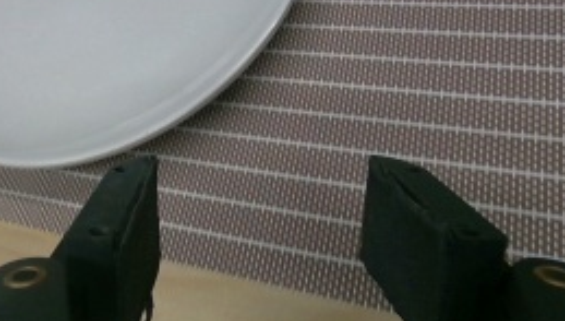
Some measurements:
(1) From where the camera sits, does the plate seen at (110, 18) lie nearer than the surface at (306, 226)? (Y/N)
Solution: N.
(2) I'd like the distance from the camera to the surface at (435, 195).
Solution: 86 millimeters.
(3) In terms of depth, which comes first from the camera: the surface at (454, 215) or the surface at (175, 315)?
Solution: The surface at (454, 215).
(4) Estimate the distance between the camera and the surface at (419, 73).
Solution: 175 millimeters.
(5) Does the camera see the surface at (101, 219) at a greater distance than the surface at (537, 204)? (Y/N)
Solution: N.
